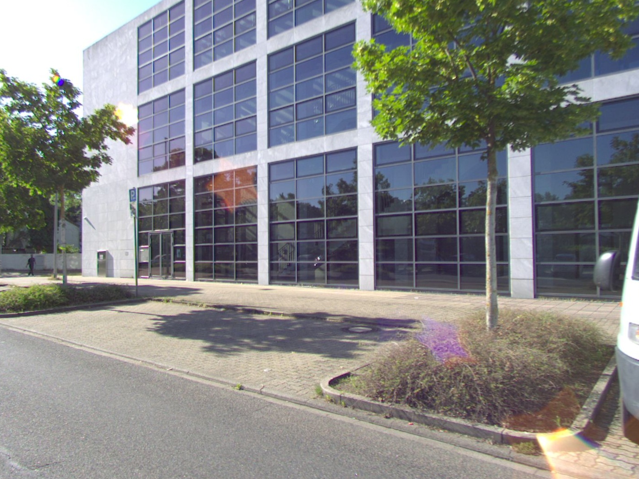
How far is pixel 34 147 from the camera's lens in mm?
12216

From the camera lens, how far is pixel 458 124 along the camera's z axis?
234 inches

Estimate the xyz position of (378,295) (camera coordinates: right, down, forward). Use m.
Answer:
(1.94, 1.83, 15.57)

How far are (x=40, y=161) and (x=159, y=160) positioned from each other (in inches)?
473

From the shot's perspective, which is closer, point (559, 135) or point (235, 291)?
point (559, 135)

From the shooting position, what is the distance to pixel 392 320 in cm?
995

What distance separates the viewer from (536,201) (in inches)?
557

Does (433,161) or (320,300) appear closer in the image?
(320,300)

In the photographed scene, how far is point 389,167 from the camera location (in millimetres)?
16820

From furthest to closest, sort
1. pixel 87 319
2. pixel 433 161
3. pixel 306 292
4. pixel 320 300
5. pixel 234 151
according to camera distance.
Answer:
pixel 234 151
pixel 306 292
pixel 433 161
pixel 320 300
pixel 87 319

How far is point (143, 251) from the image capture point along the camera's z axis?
25929 mm

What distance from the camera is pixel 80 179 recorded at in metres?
13.5

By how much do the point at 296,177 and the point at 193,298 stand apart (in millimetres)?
6962

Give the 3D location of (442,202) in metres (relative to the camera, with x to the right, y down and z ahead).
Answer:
(12.12, -3.61, 47.20)

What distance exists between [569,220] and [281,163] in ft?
36.1

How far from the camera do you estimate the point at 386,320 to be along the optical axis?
32.7 feet

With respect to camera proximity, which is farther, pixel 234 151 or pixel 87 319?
pixel 234 151

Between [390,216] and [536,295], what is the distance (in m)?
5.24

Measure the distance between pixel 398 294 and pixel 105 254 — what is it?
66.3 feet

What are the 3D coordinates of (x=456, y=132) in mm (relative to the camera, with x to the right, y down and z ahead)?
(1671, -1283, 5854)

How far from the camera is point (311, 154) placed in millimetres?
18788

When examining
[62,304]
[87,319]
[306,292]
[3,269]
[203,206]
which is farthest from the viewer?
[3,269]

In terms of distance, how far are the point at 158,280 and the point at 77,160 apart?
44.2ft
